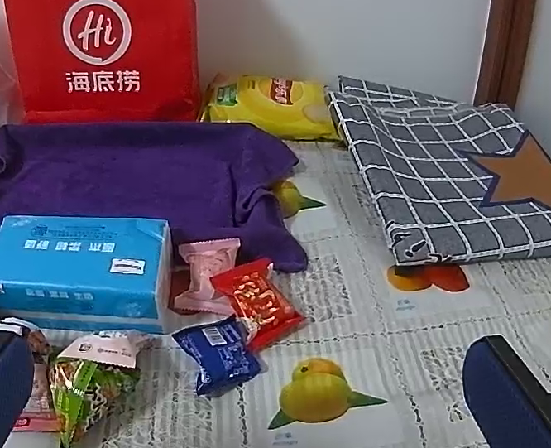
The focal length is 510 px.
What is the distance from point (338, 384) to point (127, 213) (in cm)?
27.8

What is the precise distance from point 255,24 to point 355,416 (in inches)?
21.23

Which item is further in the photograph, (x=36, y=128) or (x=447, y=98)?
(x=447, y=98)

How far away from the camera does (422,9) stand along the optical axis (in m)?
0.687

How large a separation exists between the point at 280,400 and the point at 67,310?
0.585 feet

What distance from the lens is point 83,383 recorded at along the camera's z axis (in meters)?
0.299

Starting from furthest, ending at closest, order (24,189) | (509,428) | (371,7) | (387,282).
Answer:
(371,7) > (24,189) > (387,282) > (509,428)

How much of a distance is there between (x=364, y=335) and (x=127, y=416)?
19.7 cm

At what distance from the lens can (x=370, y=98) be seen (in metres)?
0.684

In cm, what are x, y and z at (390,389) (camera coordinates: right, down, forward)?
(8.8, 12.6, 36.8)

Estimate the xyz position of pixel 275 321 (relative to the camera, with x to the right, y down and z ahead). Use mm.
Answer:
(1, 78, 402)

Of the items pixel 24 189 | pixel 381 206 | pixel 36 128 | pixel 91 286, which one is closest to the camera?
pixel 91 286

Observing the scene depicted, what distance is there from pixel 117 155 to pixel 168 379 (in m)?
0.326

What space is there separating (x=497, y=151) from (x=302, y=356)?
1.296 feet

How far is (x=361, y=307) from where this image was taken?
43.2cm

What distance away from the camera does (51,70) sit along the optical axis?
0.558m

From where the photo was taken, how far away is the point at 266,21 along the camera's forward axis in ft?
2.215

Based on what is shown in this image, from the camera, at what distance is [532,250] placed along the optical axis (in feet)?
1.566

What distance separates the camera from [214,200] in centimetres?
53.1

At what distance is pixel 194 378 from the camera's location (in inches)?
14.57

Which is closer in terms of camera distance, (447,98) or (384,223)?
(384,223)

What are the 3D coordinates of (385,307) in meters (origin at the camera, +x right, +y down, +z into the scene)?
(0.096, 0.073, 0.433)

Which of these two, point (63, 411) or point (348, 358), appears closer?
point (63, 411)
